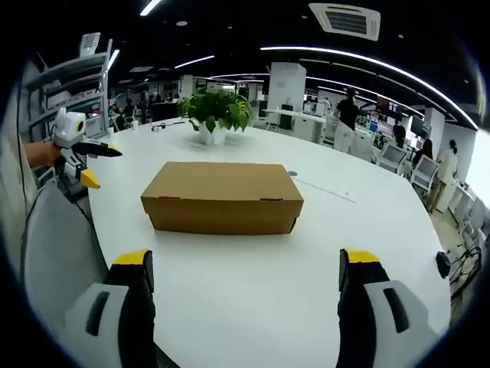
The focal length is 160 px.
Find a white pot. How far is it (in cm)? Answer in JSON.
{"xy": [217, 137], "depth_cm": 79.5}
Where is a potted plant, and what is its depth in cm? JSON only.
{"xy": [213, 113], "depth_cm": 67.8}
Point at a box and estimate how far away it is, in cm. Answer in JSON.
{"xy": [223, 198], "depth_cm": 26.3}
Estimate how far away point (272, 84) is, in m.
5.002
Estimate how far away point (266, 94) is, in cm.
567.9
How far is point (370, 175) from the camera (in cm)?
63.4
